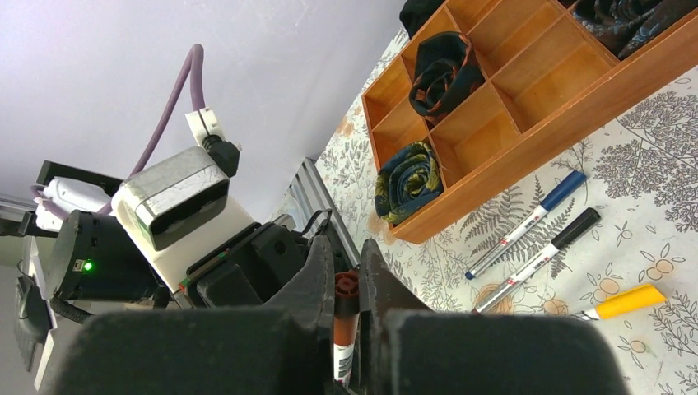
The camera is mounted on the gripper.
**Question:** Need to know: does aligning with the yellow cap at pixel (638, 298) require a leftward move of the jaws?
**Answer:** no

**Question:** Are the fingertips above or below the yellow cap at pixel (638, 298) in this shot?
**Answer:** above

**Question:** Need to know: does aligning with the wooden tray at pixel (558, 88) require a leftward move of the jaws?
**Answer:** no

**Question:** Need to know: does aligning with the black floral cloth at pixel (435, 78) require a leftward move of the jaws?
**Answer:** no

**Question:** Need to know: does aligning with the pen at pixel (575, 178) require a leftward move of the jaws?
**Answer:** no

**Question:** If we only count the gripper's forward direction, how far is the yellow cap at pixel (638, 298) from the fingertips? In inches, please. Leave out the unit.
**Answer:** 0.9

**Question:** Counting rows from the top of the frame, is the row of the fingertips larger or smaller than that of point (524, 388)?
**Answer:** smaller

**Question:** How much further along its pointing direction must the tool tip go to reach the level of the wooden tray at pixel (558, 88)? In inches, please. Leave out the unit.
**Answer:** 8.8

